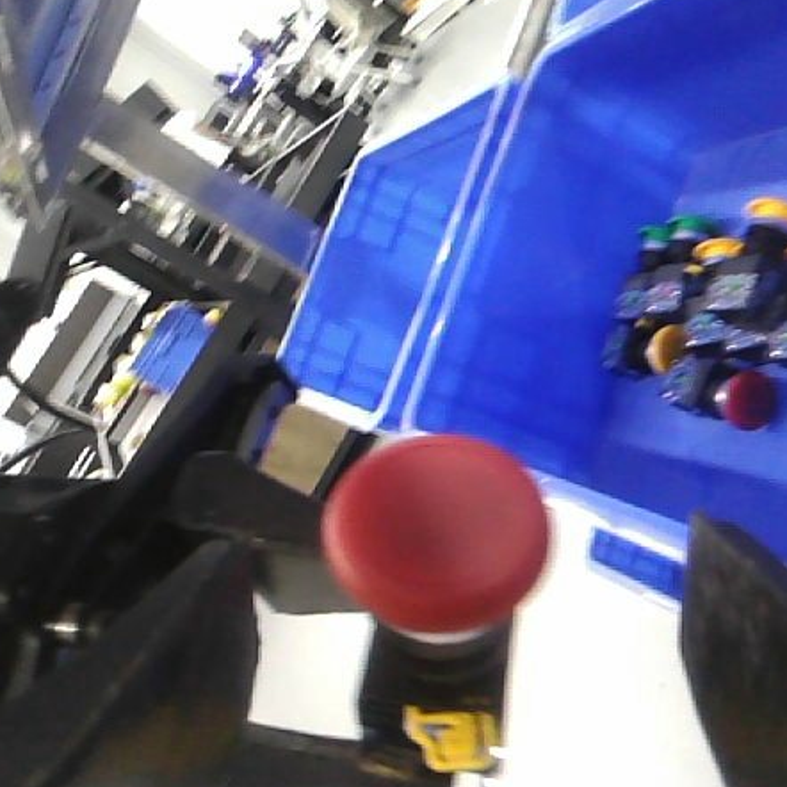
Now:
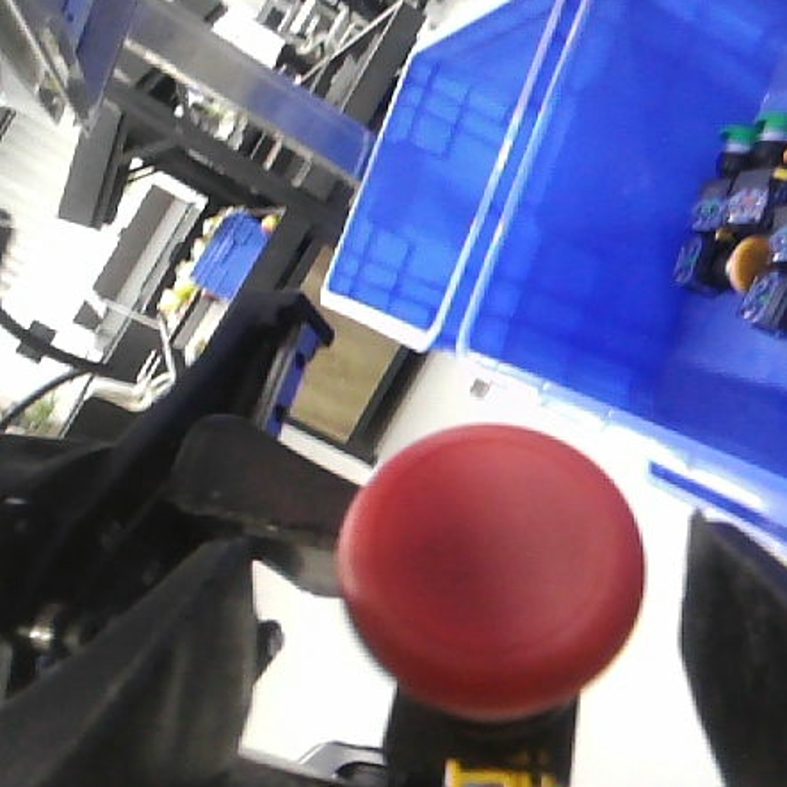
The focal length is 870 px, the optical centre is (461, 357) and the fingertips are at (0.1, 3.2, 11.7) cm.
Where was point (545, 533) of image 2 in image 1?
[482, 508]
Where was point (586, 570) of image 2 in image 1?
[507, 529]
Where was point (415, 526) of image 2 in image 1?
[385, 504]
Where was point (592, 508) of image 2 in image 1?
[515, 491]
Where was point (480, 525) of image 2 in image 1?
[430, 501]
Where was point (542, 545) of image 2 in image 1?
[479, 516]
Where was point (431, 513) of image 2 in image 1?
[397, 496]
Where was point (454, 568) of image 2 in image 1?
[415, 533]
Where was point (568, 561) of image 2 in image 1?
[494, 523]
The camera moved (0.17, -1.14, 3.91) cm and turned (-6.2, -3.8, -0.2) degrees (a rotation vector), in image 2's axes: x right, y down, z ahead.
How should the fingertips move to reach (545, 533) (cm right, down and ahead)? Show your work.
Match in image 1: (482, 508)
Lens distortion: small
Without the rotation = (482, 508) rotated by (6.2, 3.8, 0.2) degrees = (539, 413)
Parallax in y = 413 - 533 = -120 px
Pixels from centre = 413 - 357 = 56 px
Depth = (focal length * move down - pixels from centre * move ahead) / parallax = (870 * (-1.14) - 56 * 3.91) / (-120) = (-991.8 - 218.96) / (-120) = -1210.76 / (-120) = 10.1 cm
Right of the camera = (x - centre x) * depth / focal length = (545 - 461) * 10.1 / 870 = 1.0 cm
Down from the camera = (y - centre y) * depth / focal length = (533 - 357) * 10.1 / 870 = 2.0 cm
From the fingertips = (right, down, depth) - fingertips = (1.0, 2.0, 10.1) - (0.1, 3.2, 11.7) = (0.9, -1.2, -1.6) cm
Between the fingers? maybe
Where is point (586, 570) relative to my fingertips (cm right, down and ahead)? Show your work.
Match in image 1: (507, 529)
Lens distortion: small
Without the rotation = (507, 529) rotated by (6.2, 3.8, 0.2) degrees = (564, 434)
Parallax in y = 434 - 570 = -136 px
Pixels from centre = 434 - 357 = 77 px
Depth = (focal length * move down - pixels from centre * move ahead) / parallax = (870 * (-1.14) - 77 * 3.91) / (-136) = (-991.8 - 301.07) / (-136) = -1292.87 / (-136) = 9.5 cm
Right of the camera = (x - centre x) * depth / focal length = (586 - 461) * 9.5 / 870 = 1.4 cm
Down from the camera = (y - centre y) * depth / focal length = (570 - 357) * 9.5 / 870 = 2.3 cm
From the fingertips = (right, down, depth) - fingertips = (1.4, 2.3, 9.5) - (0.1, 3.2, 11.7) = (1.3, -0.9, -2.2) cm
Between the fingers? maybe
